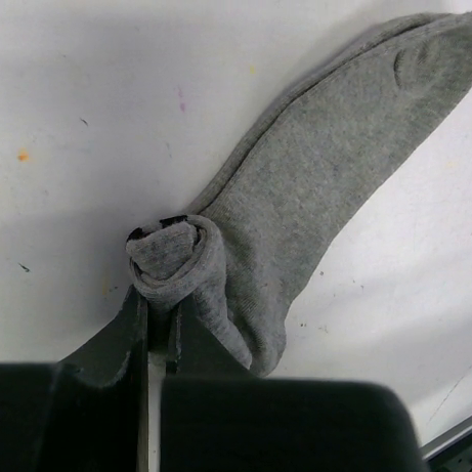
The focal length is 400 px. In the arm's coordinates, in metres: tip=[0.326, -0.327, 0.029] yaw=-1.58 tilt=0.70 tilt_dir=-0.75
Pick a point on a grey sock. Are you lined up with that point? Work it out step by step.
Grey sock: pixel (317, 174)
Where the gripper would land if it went straight down: (146, 276)
Error right in the picture ≈ 0.083 m
Error up in the picture ≈ 0.036 m
Picture right, in the arm's axes = (cos(yaw), sin(yaw)) = (cos(-1.58), sin(-1.58)) = (-0.009, -1.000)
Picture up, in the arm's axes = (-sin(yaw), cos(yaw)) = (1.000, -0.009)
Move = error right * picture right + error up * picture up = 0.083 * (-0.009, -1.000) + 0.036 * (1.000, -0.009) = (0.035, -0.083) m
Goal = tip + move = (0.326, -0.327) + (0.035, -0.083) = (0.361, -0.410) m
Distance to move = sqrt(0.035^2 + (-0.083)^2) = 0.090 m
Lined up (within 0.02 m)? 0.090 >= 0.02, so no
